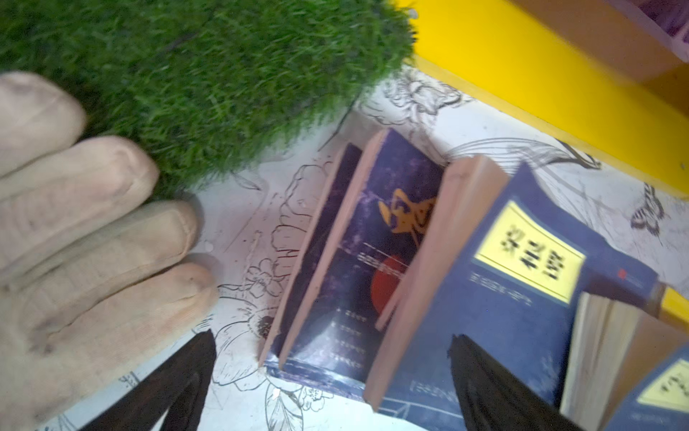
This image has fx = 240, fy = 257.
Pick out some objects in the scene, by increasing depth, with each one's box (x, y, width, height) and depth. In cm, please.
1. beige glove: [0, 72, 218, 359]; 11.8 cm
2. blue book: [379, 164, 278, 266]; 13.5 cm
3. green artificial grass mat: [0, 0, 413, 199]; 13.9 cm
4. blue book: [266, 130, 177, 269]; 14.2 cm
5. blue book: [259, 143, 103, 228]; 16.6 cm
6. yellow box: [398, 0, 291, 199]; 24.0 cm

